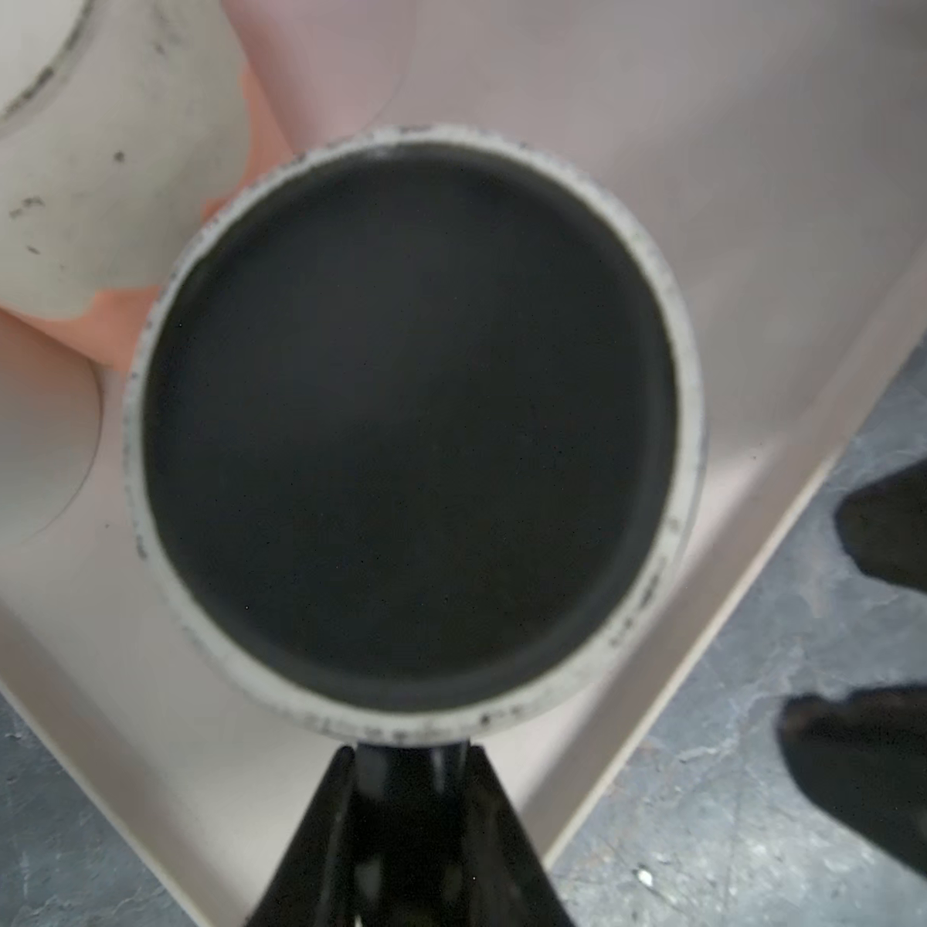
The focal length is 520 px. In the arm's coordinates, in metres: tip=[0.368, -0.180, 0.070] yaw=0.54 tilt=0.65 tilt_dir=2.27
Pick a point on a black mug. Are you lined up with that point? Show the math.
Black mug: at (410, 426)
Where the gripper would land if lowered vertically: (407, 772)
Gap right in the image ~ 0.004 m
Gap up in the image ~ 0.052 m
Image right, in the arm's axes = (cos(yaw), sin(yaw)) = (cos(0.54), sin(0.54)) = (0.858, 0.514)
Image up, in the arm's axes = (-sin(yaw), cos(yaw)) = (-0.514, 0.858)
Move = gap right * image right + gap up * image up = 0.004 * (0.858, 0.514) + 0.052 * (-0.514, 0.858) = (-0.023, 0.047) m
New position = tip + move = (0.368, -0.180) + (-0.023, 0.047) = (0.345, -0.133) m
Length of the move = sqrt((-0.023)**2 + 0.047**2) = 0.052 m
Lined up (within 0.02 m)? 0.052 >= 0.02, so no
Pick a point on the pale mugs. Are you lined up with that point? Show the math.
Pale mugs: at (20, 160)
Where the gripper would land if lowered vertically: (407, 772)
Gap right in the image ~ -0.065 m
Gap up in the image ~ 0.102 m
Image right, in the arm's axes = (cos(yaw), sin(yaw)) = (cos(0.54), sin(0.54)) = (0.858, 0.514)
Image up, in the arm's axes = (-sin(yaw), cos(yaw)) = (-0.514, 0.858)
Move = gap right * image right + gap up * image up = -0.065 * (0.858, 0.514) + 0.102 * (-0.514, 0.858) = (-0.108, 0.054) m
New position = tip + move = (0.368, -0.180) + (-0.108, 0.054) = (0.260, -0.126) m
Length of the move = sqrt((-0.108)**2 + 0.054**2) = 0.121 m
Lined up (within 0.02 m)? 0.121 >= 0.02, so no
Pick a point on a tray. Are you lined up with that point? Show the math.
Tray: at (800, 241)
Where the gripper would land if lowered vertically: (407, 772)
Gap right in the image ~ 0.116 m
Gap up in the image ~ 0.127 m
Image right, in the arm's axes = (cos(yaw), sin(yaw)) = (cos(0.54), sin(0.54)) = (0.858, 0.514)
Image up, in the arm's axes = (-sin(yaw), cos(yaw)) = (-0.514, 0.858)
Move = gap right * image right + gap up * image up = 0.116 * (0.858, 0.514) + 0.127 * (-0.514, 0.858) = (0.034, 0.169) m
New position = tip + move = (0.368, -0.180) + (0.034, 0.169) = (0.402, -0.011) m
Length of the move = sqrt(0.034**2 + 0.169**2) = 0.172 m
Lined up (within 0.02 m)? 0.172 >= 0.02, so no
